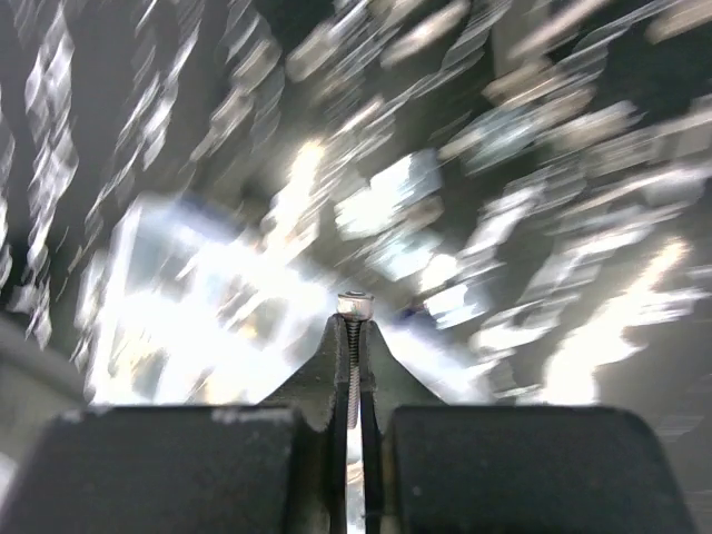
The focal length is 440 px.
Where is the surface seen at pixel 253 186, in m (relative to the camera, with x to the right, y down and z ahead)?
(-0.058, -0.046, 0.235)

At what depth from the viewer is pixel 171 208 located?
8.48 inches

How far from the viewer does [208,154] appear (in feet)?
0.772

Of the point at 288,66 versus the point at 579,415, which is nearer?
the point at 579,415

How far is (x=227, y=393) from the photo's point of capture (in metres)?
0.288

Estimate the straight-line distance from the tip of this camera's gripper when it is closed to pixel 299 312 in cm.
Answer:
10.8

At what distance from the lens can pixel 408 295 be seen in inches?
9.11

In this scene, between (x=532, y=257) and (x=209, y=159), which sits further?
(x=209, y=159)

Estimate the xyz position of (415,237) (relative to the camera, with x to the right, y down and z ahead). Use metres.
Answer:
(0.027, -0.017, 0.218)

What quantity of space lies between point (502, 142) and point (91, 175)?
0.774 ft

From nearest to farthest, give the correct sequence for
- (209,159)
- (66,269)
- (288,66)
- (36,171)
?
(288,66), (209,159), (36,171), (66,269)

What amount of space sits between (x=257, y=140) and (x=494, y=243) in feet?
0.428

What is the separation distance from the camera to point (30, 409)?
0.354 meters

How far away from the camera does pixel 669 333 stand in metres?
0.202

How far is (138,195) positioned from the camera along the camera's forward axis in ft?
0.842

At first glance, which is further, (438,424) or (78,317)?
(78,317)

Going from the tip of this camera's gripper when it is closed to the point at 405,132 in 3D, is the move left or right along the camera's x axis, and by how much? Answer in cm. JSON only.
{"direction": "right", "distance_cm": 2.3}

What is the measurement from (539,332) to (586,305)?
0.085 feet

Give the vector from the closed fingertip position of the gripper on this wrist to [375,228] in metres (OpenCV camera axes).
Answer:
(0.009, -0.041, 0.073)

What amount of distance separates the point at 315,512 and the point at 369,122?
183 millimetres

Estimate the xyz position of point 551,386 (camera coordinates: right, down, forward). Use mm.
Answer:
(100, 60, 227)

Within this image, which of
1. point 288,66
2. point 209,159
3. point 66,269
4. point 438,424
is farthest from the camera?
point 66,269

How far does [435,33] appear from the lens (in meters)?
0.186

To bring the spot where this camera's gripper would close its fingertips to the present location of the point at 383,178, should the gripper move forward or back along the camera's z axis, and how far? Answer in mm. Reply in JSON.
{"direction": "forward", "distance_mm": 64}

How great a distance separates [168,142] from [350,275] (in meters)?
0.125

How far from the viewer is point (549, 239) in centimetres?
20.3

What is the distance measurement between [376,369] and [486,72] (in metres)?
0.148
